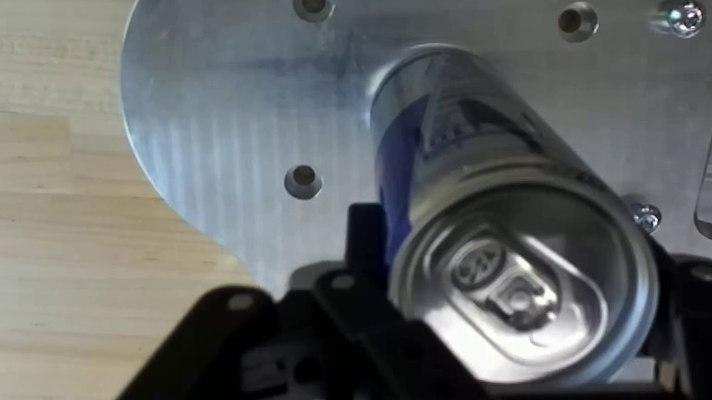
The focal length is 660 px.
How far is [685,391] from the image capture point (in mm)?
92

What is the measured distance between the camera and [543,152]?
13.5 cm

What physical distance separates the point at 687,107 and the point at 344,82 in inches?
5.60

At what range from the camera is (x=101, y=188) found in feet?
0.933

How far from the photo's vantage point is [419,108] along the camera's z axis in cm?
18.4

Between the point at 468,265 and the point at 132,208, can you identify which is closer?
the point at 468,265

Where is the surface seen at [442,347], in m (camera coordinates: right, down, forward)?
(0.013, 0.022, 0.099)

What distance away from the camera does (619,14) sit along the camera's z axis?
260 millimetres

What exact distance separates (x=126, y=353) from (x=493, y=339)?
226 mm

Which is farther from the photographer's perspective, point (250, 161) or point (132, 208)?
point (132, 208)

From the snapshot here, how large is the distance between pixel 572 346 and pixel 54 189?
9.09 inches

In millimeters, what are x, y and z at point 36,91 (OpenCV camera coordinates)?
(-130, -44, 270)

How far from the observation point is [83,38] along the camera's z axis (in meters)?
0.264

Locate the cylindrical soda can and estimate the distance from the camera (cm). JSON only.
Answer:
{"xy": [478, 157], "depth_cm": 13.4}

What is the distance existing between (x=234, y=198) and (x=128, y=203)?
0.169 feet

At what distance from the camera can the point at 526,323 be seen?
5.18 inches

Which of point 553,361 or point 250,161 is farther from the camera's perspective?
point 250,161

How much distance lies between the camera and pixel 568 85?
0.879ft
